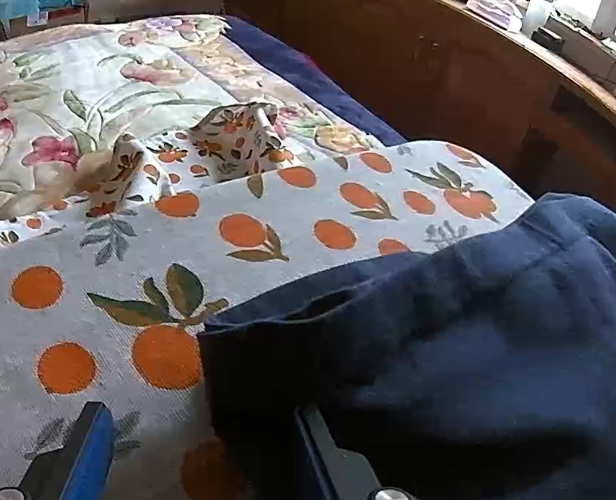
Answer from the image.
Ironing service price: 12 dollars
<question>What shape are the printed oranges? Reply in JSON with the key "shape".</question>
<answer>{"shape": "round"}</answer>
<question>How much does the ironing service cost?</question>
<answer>The ironing service costs 12 dollars.</answer>
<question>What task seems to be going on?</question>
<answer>A gripper seems to be handling a piece of clothing on an ironing board.</answer>
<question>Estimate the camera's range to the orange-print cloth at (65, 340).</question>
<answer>Approximately 13.5 cm.</answer>
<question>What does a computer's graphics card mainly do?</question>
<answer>Renders images for display</answer>
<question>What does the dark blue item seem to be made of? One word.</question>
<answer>Fabric</answer>
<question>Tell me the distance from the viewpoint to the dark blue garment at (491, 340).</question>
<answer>Approximately 14.2 cm.</answer>
